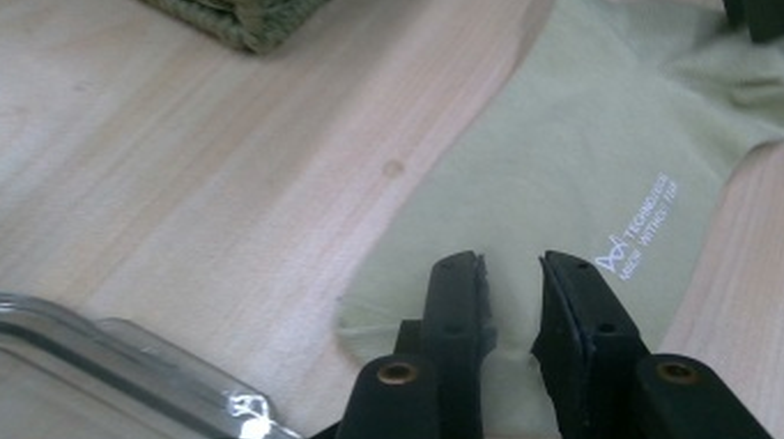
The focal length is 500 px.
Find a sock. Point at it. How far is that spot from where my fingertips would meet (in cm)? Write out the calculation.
Where the fingertips would meet: at (505, 295), depth ≈ 11.4 cm
Sock: at (573, 168), depth ≈ 14.6 cm
Ahead = object depth − fingertip depth = 14.6 − 11.4 = 3.2 cm
Right of the fingertips ≈ 2.3 cm
Down from the fingertips ≈ -3.5 cm
Total distance = √(ahead² + right² + down²) = √(3.2² + 2.3² + (-3.5)²) = 5.3 cm
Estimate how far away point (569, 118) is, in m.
0.155
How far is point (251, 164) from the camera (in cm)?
13.1
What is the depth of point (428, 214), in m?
0.133
